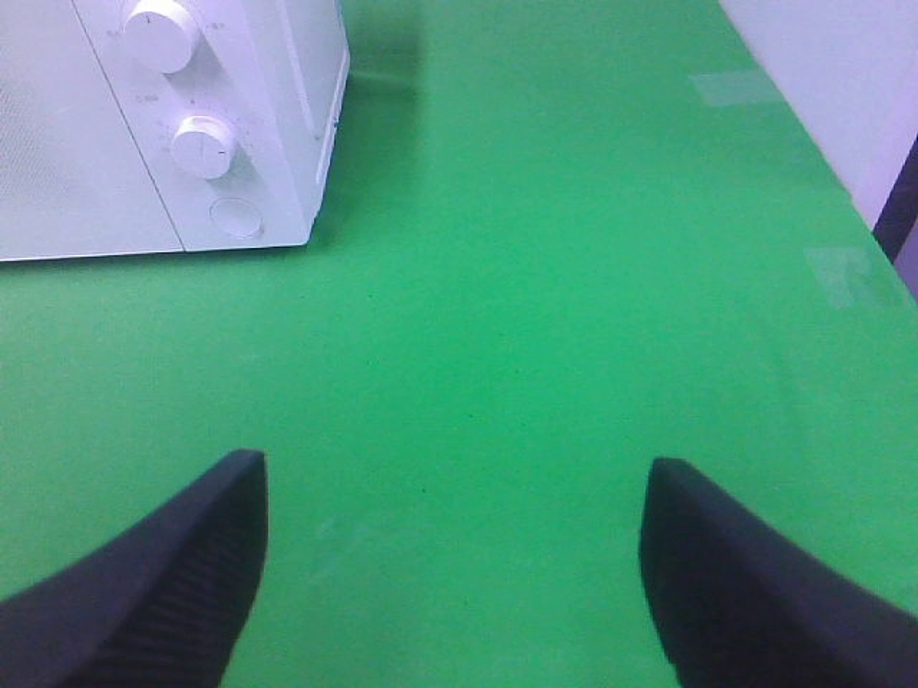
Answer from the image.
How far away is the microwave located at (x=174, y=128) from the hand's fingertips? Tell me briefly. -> The gap between the jaw tips and the microwave located at (x=174, y=128) is about 402 mm.
